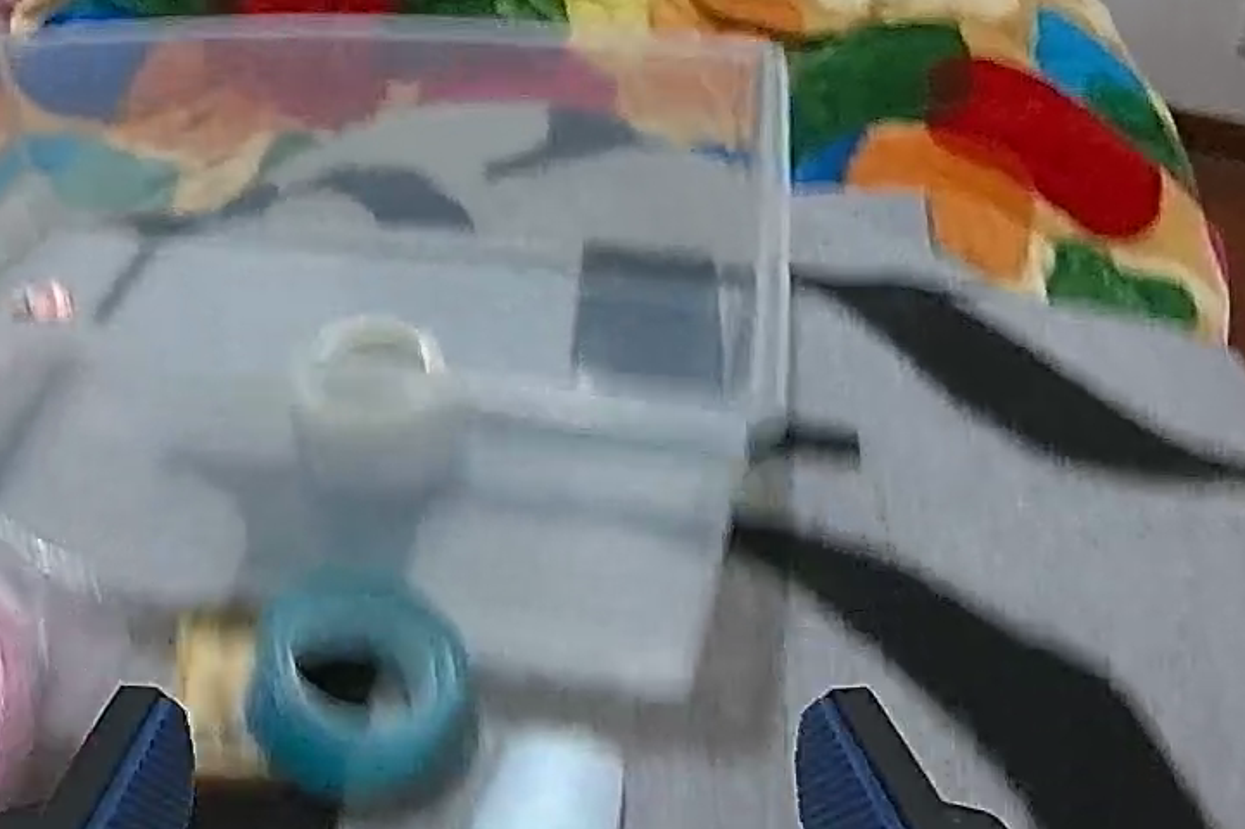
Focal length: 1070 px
If the image were mirrored left to right before planning, on which side, right or left, would the blue tape roll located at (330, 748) appear? Answer in JSON.

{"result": "right"}

What sign is the blue tape roll's horizontal offset from centre if rightward counts as positive, positive or negative? Answer in JSON.

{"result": "negative"}

